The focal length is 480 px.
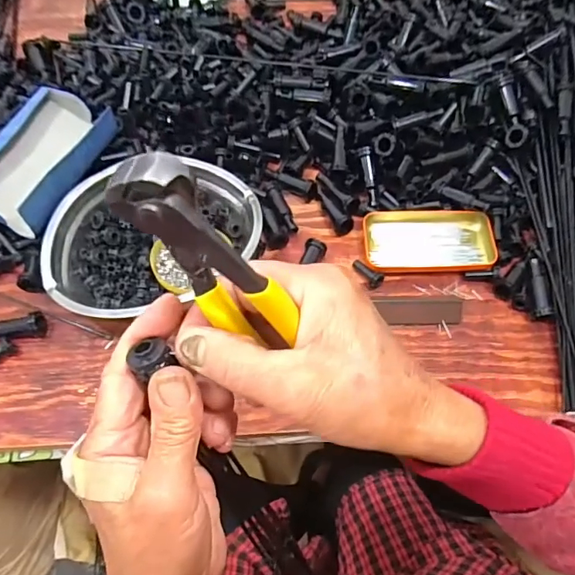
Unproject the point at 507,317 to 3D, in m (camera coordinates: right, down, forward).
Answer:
(0.240, 0.035, 0.516)

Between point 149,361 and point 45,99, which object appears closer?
point 149,361

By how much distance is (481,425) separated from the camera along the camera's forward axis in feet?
0.690

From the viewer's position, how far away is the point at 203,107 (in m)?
0.610

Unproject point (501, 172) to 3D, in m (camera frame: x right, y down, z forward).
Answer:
(0.264, -0.136, 0.609)

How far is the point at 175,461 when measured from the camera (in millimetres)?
206

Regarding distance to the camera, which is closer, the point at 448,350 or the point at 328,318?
the point at 328,318

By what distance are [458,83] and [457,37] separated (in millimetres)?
81

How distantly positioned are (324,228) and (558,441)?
0.401 meters

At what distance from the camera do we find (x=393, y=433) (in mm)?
200

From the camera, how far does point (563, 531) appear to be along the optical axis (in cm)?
22.7

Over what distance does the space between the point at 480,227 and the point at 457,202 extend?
0.039 meters

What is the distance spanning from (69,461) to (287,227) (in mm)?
395

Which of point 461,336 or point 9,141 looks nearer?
point 461,336

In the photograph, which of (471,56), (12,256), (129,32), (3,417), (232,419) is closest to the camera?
(232,419)

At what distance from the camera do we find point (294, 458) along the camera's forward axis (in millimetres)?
1179

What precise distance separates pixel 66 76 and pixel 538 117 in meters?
0.574

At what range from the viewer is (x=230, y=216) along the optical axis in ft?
1.833

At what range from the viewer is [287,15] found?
2.657 feet

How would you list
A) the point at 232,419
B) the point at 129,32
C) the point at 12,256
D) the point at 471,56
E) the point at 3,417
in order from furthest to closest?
the point at 129,32
the point at 471,56
the point at 12,256
the point at 3,417
the point at 232,419

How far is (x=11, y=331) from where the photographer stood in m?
0.508

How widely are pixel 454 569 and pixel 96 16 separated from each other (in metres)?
0.899

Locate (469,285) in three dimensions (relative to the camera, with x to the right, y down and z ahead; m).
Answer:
(0.203, 0.001, 0.534)
